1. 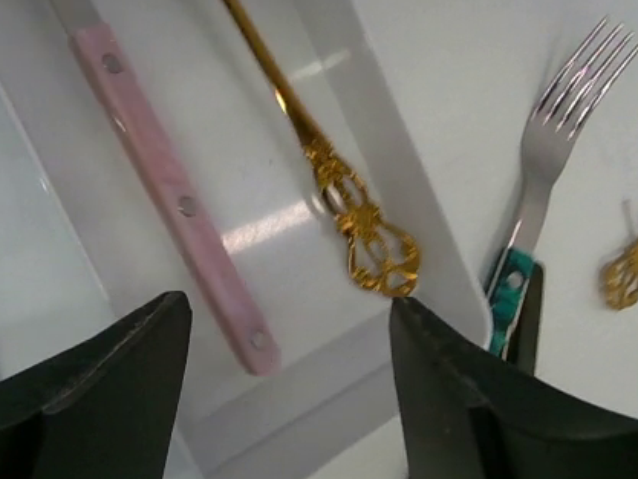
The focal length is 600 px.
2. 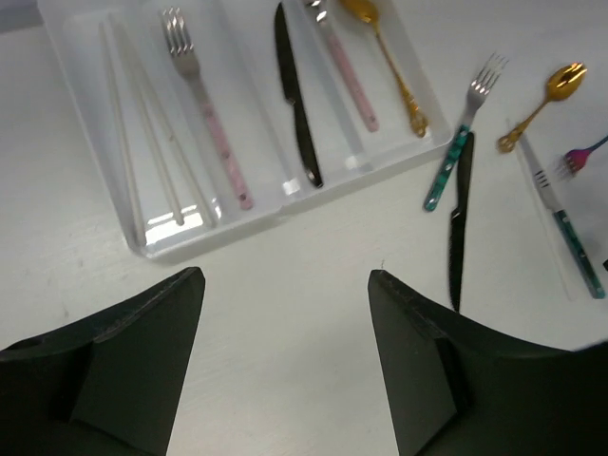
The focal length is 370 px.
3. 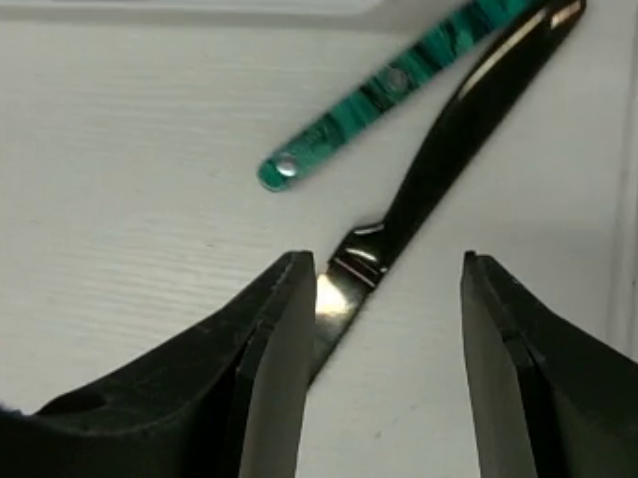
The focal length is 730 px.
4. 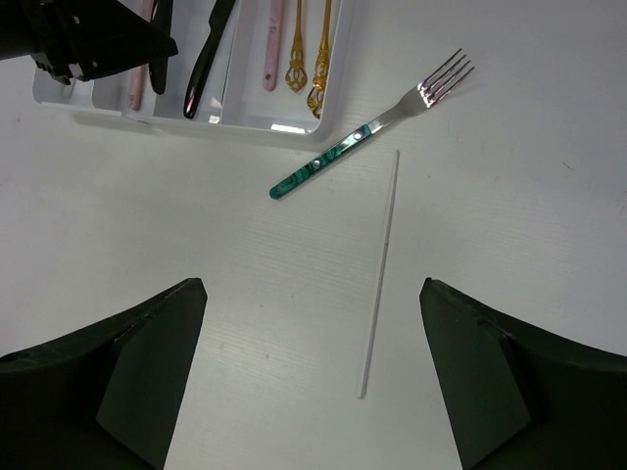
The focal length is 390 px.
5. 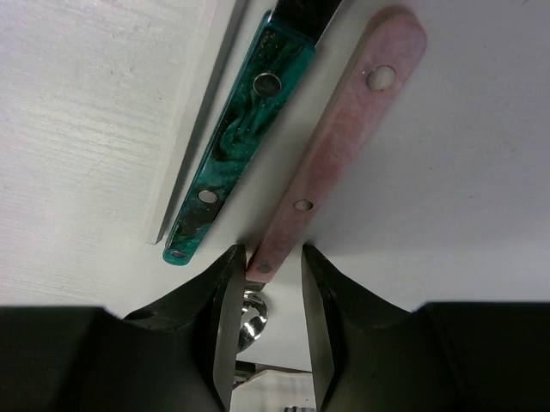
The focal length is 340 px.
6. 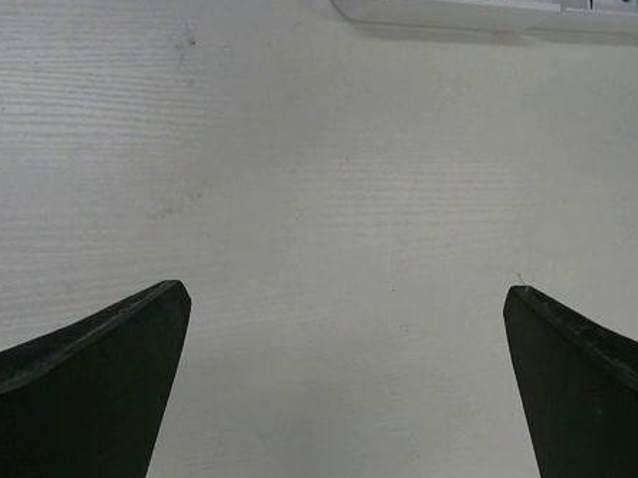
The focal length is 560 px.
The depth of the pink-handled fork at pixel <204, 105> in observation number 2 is 378 mm.
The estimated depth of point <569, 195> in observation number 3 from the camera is 225 mm.
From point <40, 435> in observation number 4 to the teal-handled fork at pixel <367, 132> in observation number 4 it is 331 mm.
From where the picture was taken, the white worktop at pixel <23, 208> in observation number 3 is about 276 mm away.
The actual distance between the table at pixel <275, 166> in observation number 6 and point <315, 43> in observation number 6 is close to 75 mm.
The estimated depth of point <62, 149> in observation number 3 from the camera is 264 mm.
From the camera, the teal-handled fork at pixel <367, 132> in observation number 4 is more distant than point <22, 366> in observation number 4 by 289 mm.
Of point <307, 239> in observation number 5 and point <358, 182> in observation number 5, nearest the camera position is point <358, 182> in observation number 5.
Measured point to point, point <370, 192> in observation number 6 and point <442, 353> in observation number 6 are 113 mm apart.
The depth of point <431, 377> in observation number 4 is 344 mm.
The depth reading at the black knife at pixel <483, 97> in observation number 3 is 217 mm.
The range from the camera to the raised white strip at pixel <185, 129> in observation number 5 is 96 mm.
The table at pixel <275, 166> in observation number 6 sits 319 mm from the camera.
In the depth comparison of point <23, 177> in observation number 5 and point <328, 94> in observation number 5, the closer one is point <328, 94> in observation number 5.
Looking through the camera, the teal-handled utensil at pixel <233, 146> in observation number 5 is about 93 mm away.
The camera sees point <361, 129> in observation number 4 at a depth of 356 mm.
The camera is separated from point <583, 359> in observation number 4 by 69 mm.
